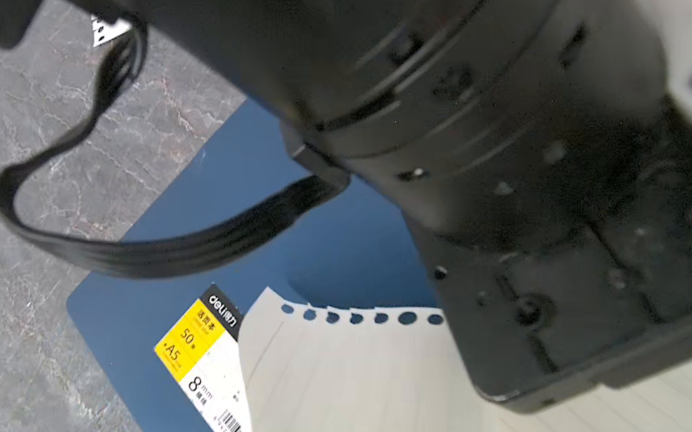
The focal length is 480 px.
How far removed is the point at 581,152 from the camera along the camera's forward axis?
90mm

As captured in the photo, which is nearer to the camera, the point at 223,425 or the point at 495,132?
the point at 495,132

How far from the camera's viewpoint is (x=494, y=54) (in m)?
0.07

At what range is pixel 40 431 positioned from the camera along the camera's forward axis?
0.661ft

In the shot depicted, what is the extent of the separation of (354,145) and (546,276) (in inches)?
2.07

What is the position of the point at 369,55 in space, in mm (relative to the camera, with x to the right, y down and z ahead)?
(2, -19, 65)

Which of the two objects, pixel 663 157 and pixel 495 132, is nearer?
pixel 495 132

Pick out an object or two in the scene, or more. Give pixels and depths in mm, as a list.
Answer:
- yellow label [190,339]: 210 mm

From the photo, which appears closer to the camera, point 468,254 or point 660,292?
point 660,292

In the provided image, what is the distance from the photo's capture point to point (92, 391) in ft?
0.68

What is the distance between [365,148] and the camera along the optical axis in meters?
0.08

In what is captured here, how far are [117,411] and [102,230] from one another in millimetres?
90

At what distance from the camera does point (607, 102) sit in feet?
0.28

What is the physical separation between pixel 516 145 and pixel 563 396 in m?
0.05

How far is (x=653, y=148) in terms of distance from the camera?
101 millimetres

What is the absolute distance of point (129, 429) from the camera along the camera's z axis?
197 millimetres

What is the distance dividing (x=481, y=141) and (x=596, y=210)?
36 millimetres

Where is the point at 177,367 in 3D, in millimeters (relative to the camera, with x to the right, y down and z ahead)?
(-77, 64, 205)
